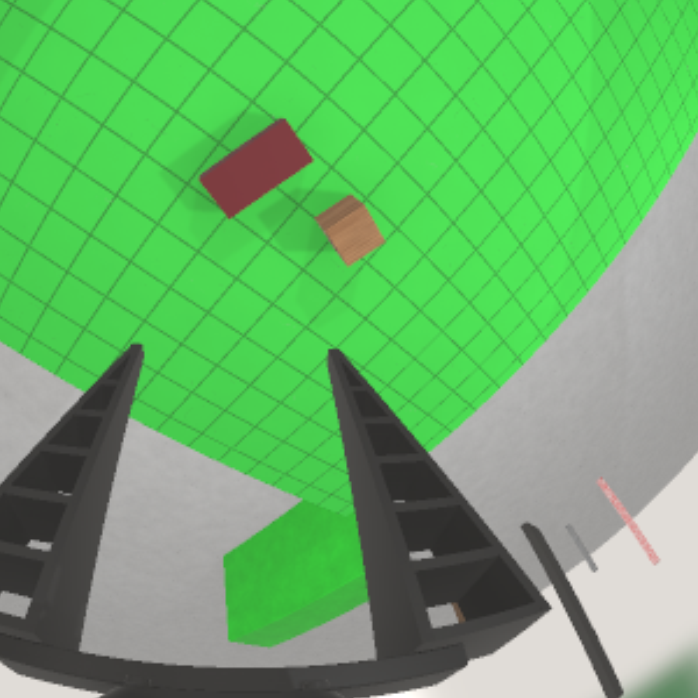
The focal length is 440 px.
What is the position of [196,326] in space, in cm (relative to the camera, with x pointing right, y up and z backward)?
(-13.3, 1.9, -36.8)

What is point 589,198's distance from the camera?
42.2 centimetres

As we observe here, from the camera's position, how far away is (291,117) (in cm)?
29.6

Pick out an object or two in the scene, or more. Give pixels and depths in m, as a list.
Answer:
- block (257, 168): 0.289 m

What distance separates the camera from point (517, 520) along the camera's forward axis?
242.8cm

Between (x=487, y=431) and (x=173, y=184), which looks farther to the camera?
(x=487, y=431)

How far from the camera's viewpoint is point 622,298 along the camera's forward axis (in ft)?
5.401

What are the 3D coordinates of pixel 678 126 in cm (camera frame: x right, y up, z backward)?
(44.9, 25.5, -41.2)

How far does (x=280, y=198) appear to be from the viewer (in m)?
0.328

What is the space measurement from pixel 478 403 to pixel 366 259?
25.7 cm

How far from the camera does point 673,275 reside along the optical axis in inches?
67.38

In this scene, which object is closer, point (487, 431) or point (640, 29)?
point (640, 29)

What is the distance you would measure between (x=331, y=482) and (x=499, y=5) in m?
0.544

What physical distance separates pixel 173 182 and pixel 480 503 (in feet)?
7.315

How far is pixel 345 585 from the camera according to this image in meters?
1.338

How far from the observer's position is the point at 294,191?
329mm

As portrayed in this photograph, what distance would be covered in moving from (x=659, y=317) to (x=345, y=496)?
6.679 feet
